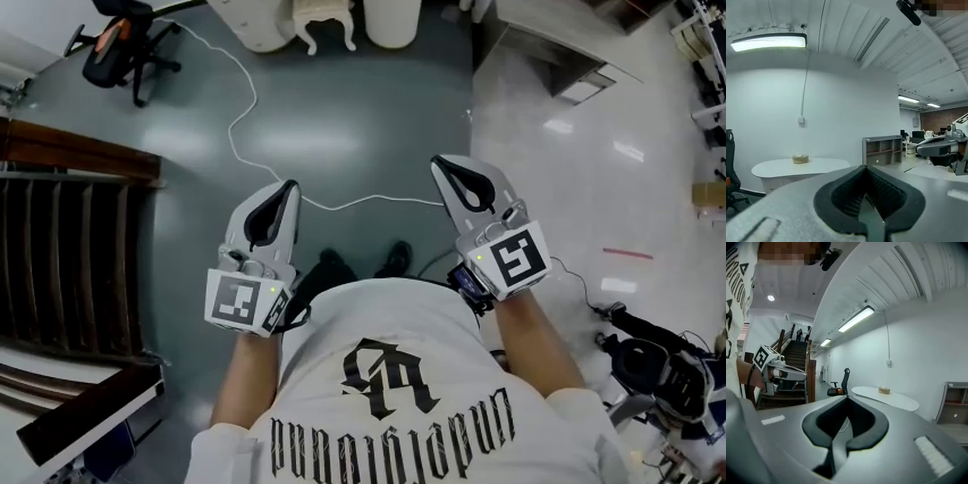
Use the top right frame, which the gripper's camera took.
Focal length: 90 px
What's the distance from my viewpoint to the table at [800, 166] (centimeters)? about 102.5 centimeters
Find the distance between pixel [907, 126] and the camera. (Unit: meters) about 4.429 meters
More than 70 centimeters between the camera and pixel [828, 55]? yes
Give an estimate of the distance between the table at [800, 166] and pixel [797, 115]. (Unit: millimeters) about 748 millimeters
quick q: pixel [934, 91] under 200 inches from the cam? yes
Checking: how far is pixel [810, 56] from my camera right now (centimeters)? about 146.2 centimeters
